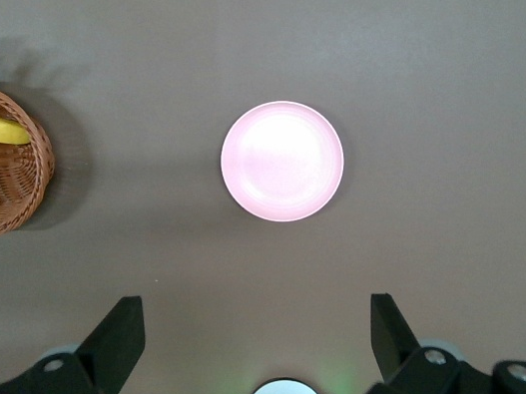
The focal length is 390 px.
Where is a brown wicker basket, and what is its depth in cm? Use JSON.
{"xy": [17, 172], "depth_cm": 63.5}
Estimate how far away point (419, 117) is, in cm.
62.5
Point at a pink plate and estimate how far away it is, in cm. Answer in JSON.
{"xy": [281, 157], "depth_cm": 63.3}
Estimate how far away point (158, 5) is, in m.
0.60
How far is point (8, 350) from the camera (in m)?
0.71
